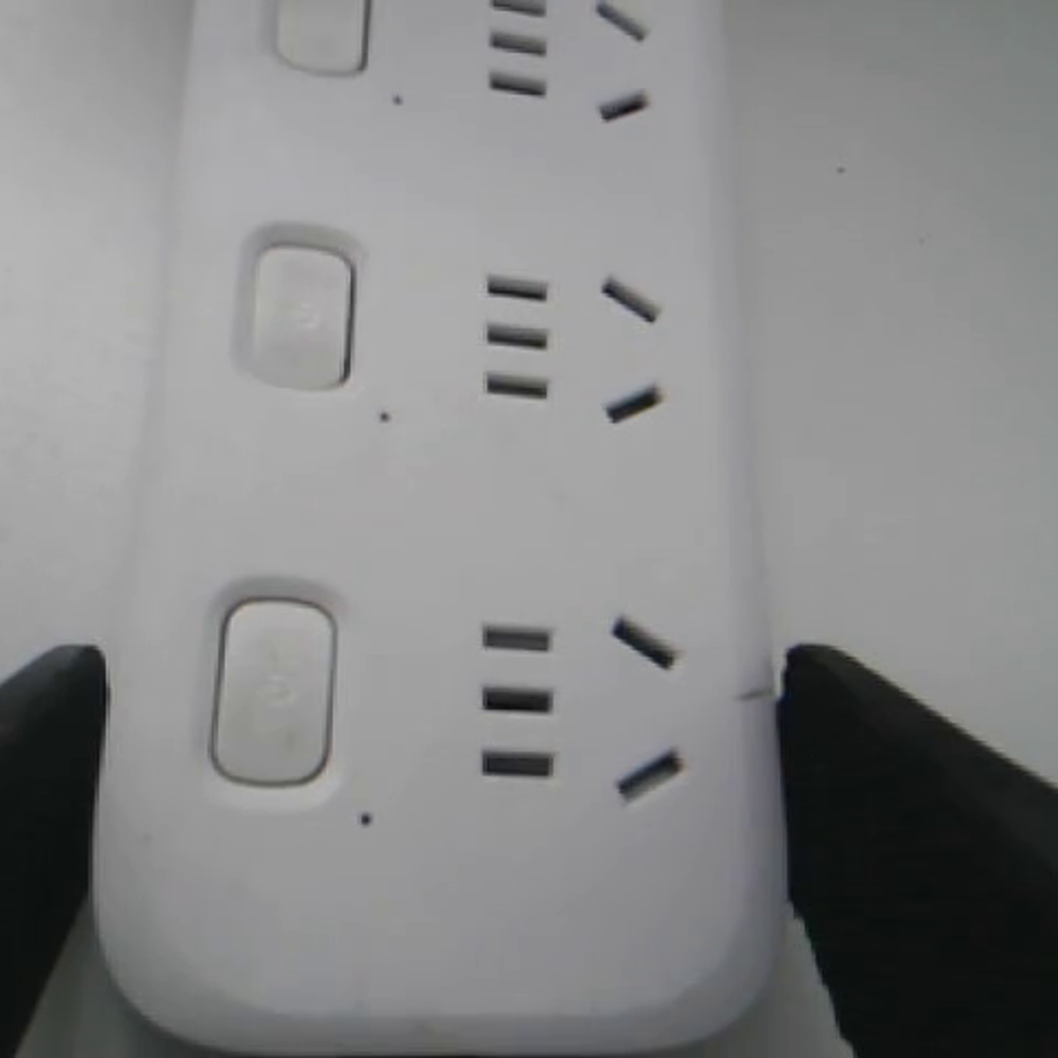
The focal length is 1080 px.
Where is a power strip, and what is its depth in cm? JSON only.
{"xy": [437, 799], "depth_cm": 10.8}
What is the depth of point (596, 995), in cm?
10.5
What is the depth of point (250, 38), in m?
0.13
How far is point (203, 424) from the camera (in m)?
0.12
